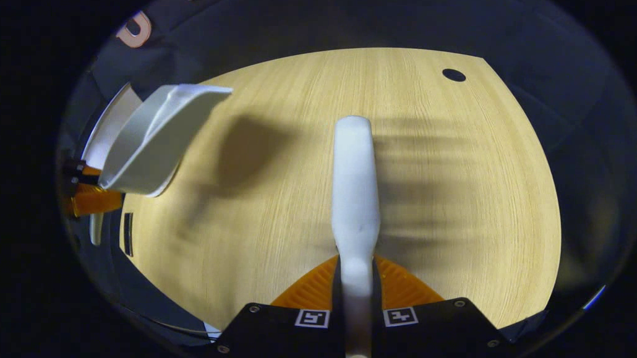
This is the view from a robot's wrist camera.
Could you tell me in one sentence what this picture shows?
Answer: A gripper with orange fingers holds a long white object over a light wood desk, while a pale, curved, scoop-like object is held by another orange gripper on the left.
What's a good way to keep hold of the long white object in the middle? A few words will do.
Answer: Grip its narrow end firmly
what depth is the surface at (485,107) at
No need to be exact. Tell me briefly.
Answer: From where the picture was taken, the surface at (485,107) is about 20 centimetres away.
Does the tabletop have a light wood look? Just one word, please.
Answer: Yes
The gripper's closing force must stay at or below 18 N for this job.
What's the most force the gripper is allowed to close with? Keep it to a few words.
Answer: 18 N
